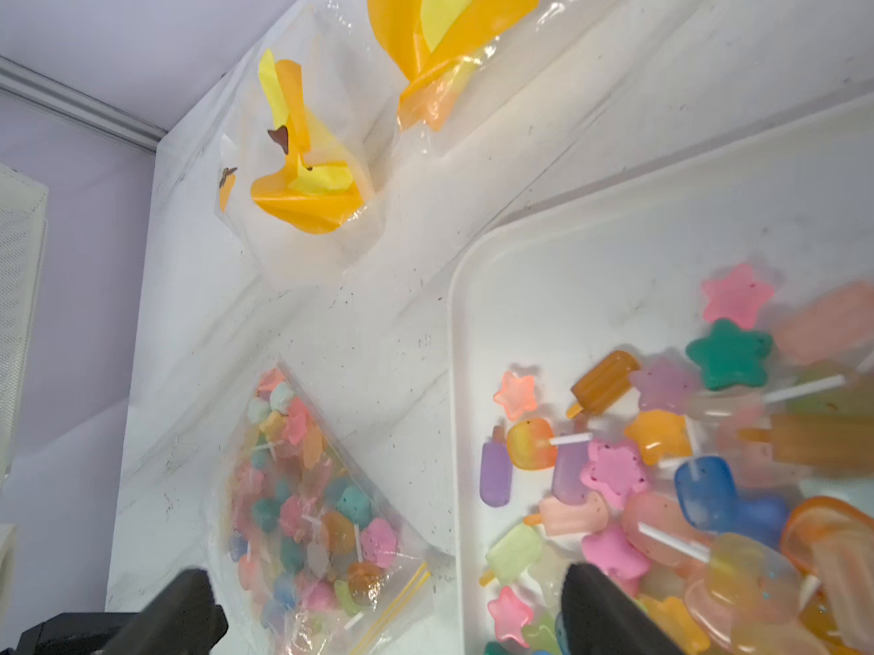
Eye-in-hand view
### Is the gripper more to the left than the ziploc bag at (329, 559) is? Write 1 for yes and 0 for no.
0

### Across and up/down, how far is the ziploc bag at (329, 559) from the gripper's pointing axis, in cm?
left 3.3 cm / down 15.1 cm

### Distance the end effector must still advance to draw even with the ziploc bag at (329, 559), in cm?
12.7 cm

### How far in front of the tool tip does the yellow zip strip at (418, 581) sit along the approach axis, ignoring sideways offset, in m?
0.101 m

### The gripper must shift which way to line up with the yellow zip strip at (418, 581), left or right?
right

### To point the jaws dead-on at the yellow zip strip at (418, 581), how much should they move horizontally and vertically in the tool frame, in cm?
right 1.9 cm / down 13.4 cm

